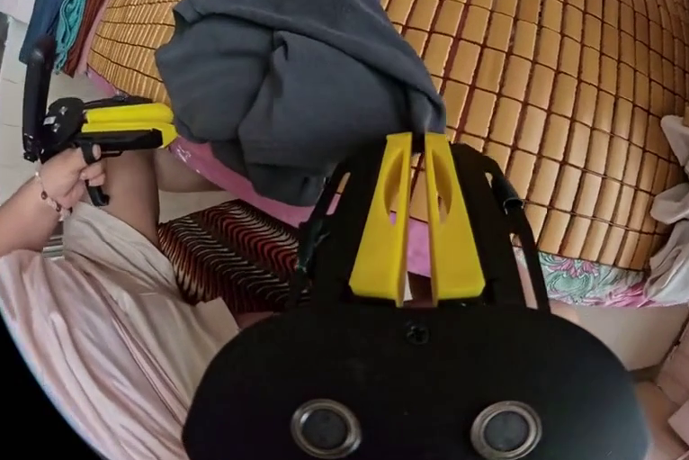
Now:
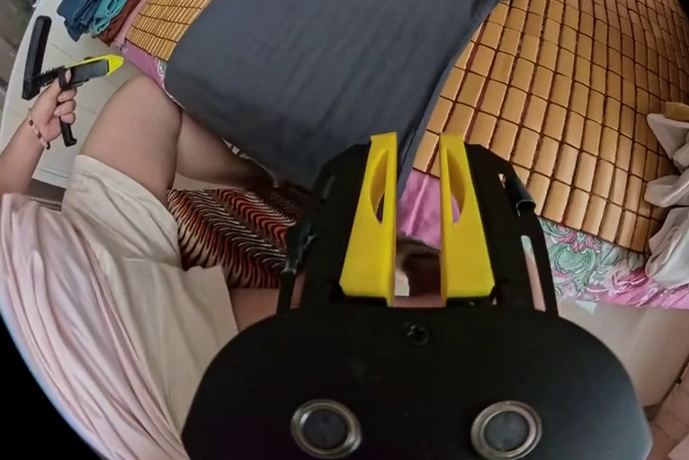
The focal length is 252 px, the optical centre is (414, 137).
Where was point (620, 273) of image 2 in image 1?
[617, 289]
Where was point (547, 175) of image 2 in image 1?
[545, 205]
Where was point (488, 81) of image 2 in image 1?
[473, 90]
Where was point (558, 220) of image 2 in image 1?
[554, 251]
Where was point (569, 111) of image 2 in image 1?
[573, 121]
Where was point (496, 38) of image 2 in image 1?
[481, 28]
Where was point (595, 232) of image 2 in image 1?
[594, 258]
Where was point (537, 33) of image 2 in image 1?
[534, 18]
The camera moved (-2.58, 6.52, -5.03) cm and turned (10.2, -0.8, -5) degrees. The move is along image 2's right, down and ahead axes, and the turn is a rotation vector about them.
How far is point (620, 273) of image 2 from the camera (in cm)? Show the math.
Same point in image 1: (617, 289)
Lens distortion: too large to triangulate
Estimated depth ≈ 21.0 cm
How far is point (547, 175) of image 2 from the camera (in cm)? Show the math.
Same point in image 1: (545, 205)
Lens distortion: too large to triangulate
Estimated depth ≈ 24.0 cm
